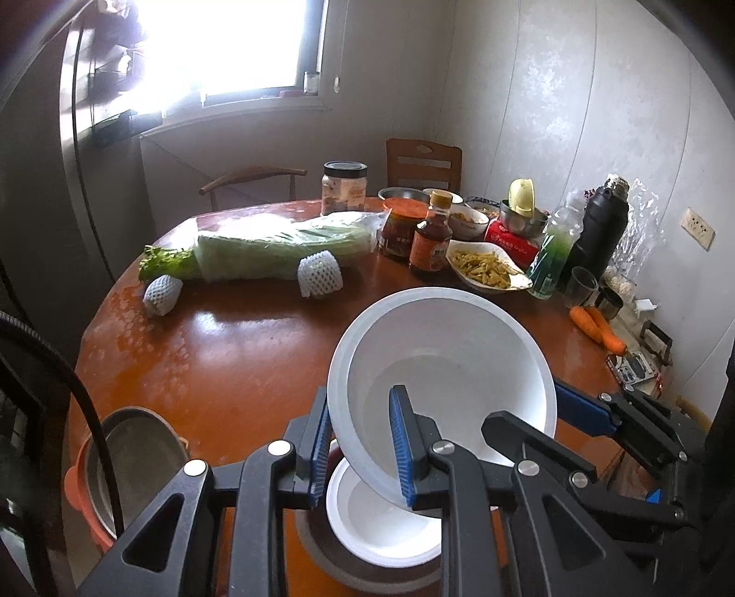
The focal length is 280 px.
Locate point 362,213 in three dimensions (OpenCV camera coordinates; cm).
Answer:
(-0.5, -17.9, 44.7)

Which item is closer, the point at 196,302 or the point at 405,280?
the point at 196,302

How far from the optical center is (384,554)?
14.9 centimetres

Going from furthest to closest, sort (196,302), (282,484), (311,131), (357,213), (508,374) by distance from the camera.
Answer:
(311,131) > (357,213) > (196,302) > (508,374) > (282,484)

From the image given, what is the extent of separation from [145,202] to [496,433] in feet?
4.757

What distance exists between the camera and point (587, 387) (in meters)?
0.336

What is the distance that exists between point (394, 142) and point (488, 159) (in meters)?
0.446

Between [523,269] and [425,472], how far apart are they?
1.940ft

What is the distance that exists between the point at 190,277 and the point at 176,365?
15.5cm

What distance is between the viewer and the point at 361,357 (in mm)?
125

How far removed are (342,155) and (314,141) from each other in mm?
167

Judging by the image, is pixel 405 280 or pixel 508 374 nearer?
pixel 508 374

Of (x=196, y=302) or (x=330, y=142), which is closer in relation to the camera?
(x=196, y=302)

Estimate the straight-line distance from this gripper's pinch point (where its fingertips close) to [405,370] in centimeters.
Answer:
3.8

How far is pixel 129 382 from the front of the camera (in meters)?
0.263

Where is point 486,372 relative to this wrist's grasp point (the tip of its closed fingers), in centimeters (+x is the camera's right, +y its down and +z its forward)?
(7.0, -0.5, 2.1)

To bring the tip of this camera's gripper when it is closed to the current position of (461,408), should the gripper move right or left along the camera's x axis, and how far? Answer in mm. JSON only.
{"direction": "right", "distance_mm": 55}

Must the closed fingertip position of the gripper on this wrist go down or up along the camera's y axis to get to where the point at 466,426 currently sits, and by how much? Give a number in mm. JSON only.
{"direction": "down", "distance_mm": 25}

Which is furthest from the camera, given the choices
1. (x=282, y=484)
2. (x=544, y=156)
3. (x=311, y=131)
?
(x=311, y=131)

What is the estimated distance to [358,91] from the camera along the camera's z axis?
40.51 inches

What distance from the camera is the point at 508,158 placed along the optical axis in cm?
96.2

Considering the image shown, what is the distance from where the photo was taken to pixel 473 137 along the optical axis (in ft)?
3.580

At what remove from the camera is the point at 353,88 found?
1.012m

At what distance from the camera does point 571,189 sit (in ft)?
2.432

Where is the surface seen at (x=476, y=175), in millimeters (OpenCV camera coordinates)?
(543, -717, 1176)

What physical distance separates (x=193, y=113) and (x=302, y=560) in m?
1.475

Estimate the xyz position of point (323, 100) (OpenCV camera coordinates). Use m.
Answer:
(-0.196, -1.036, 1.013)
